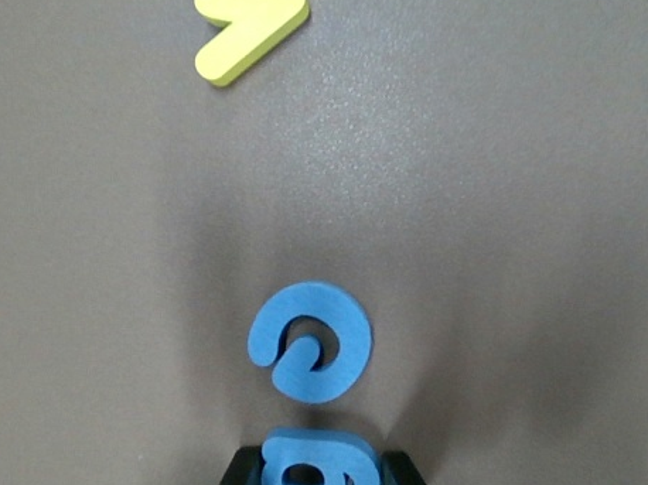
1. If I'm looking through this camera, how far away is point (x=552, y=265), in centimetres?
about 14.0 centimetres
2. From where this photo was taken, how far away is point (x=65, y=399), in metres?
about 0.159 metres
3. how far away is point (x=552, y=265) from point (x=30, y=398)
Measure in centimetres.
about 15.1 centimetres
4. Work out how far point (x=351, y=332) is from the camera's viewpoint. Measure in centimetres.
about 14.1 centimetres
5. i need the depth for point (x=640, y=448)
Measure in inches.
about 5.4 inches
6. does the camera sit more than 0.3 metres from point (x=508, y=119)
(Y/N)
N
